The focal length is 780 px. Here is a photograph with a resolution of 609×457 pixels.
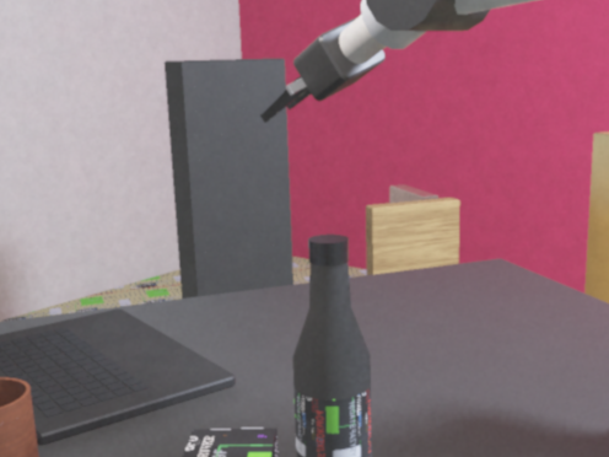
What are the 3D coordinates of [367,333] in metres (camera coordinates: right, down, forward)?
(0.085, 0.141, 1.045)

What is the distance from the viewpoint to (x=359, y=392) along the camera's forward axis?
582 mm

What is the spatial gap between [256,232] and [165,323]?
0.933 meters

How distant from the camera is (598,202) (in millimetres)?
2344

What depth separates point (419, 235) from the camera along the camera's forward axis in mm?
2592

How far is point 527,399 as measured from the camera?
2.705ft

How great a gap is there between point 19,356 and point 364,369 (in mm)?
558

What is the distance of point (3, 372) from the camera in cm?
92.7

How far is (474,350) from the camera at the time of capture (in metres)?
0.969

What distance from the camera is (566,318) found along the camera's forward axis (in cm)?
107.2

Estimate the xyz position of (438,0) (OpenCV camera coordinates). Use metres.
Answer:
(0.118, -0.200, 0.689)

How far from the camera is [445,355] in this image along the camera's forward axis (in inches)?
37.66

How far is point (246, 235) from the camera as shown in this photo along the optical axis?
2.030 m

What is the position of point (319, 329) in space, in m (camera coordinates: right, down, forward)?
(0.011, 0.075, 0.577)
